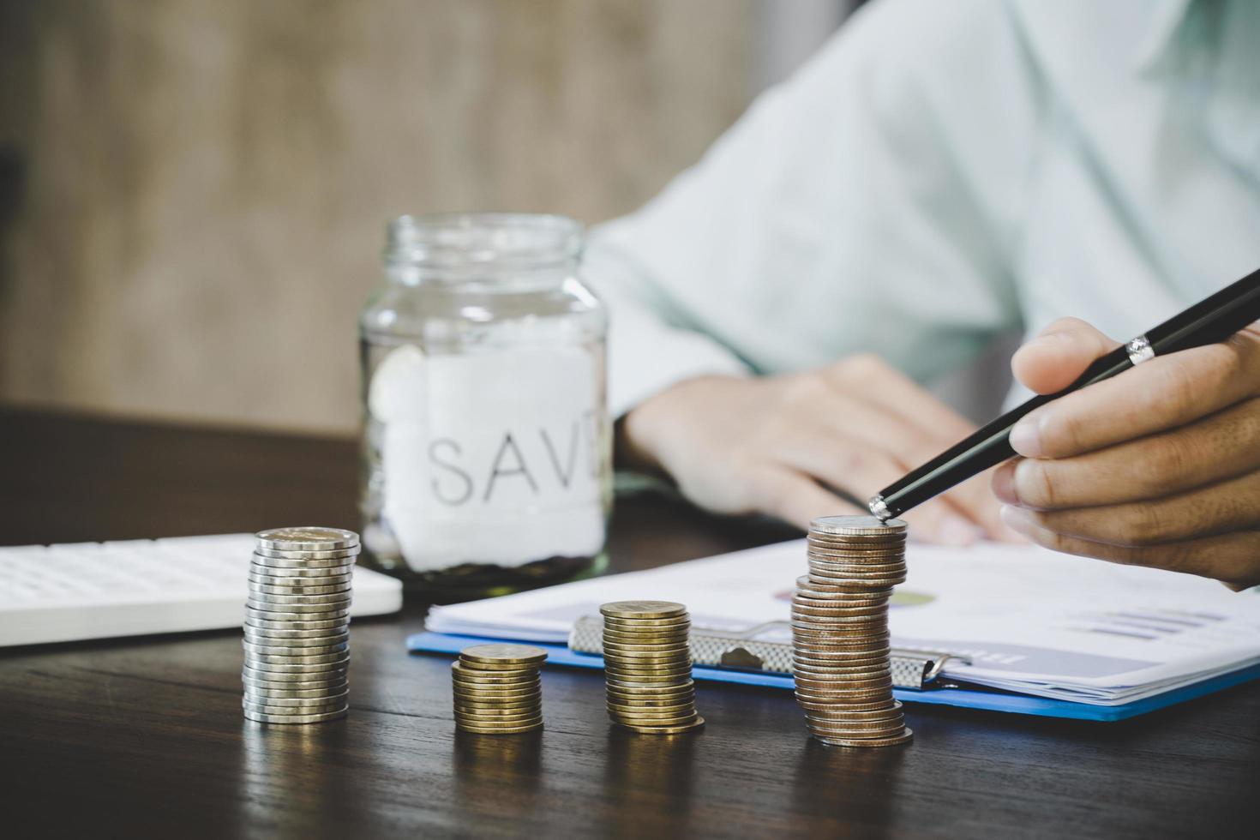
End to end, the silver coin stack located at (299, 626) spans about 4.7 cm.
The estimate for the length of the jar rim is 6.2 cm.
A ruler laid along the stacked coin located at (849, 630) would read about 5.3 cm.
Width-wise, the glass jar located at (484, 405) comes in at 7.3 cm.
